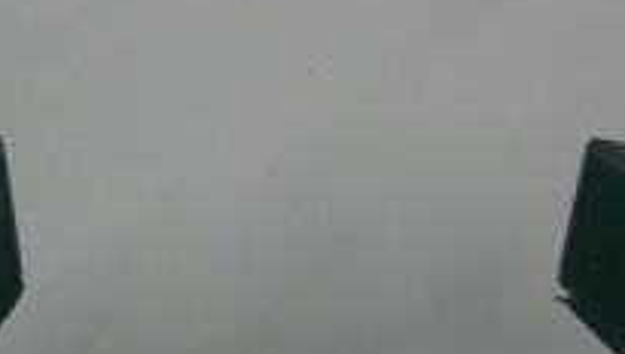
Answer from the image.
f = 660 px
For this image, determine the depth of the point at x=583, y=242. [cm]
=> ~9.6 centimeters
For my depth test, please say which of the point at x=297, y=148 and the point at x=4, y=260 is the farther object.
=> the point at x=297, y=148
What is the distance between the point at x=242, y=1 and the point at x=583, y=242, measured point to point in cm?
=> ~14.3 centimeters
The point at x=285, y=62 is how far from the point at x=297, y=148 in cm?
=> ~3.2 centimeters
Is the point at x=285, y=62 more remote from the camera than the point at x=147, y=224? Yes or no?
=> yes
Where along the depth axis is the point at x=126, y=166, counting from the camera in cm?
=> ~17.0 centimeters
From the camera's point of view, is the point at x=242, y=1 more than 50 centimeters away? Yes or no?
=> no
